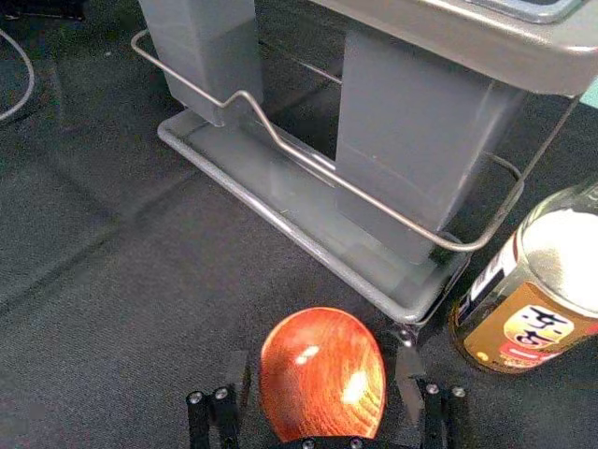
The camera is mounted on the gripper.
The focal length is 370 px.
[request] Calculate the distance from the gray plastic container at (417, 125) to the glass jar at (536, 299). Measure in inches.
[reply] 3.0
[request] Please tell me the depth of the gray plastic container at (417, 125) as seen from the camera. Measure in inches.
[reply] 5.1
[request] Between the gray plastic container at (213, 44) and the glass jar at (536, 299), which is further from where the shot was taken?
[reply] gray plastic container
